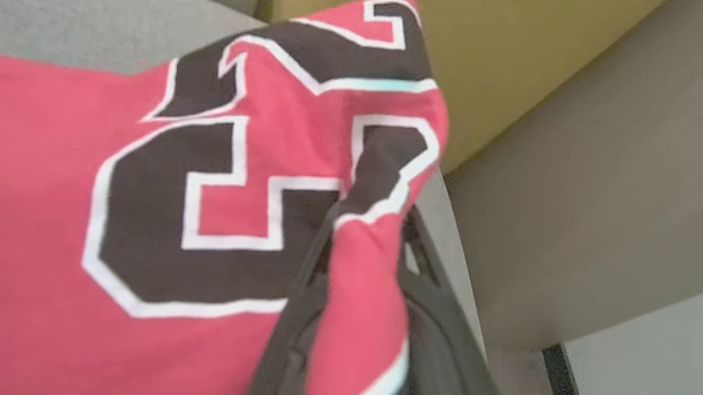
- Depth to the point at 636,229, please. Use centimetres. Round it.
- It's roughly 46 cm from the lens.
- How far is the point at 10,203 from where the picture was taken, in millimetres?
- That's 152 mm.
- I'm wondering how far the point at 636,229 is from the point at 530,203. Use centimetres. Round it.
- Best guess: 13 cm.
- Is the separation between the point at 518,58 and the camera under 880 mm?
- Yes.
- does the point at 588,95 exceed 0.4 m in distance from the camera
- Yes.
